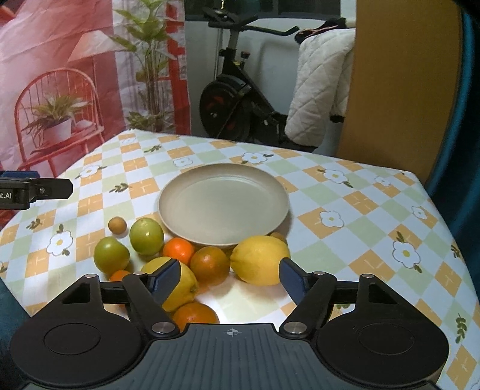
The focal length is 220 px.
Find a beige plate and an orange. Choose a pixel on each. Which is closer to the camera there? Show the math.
Beige plate: pixel (217, 205), depth ≈ 35.2 cm
Orange: pixel (194, 312), depth ≈ 18.5 cm
Comparison: 18.5 < 35.2
Answer: orange
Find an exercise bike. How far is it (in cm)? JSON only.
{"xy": [235, 111], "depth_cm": 125.0}
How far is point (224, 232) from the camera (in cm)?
30.7
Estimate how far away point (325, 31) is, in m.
0.656
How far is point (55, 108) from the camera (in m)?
0.663
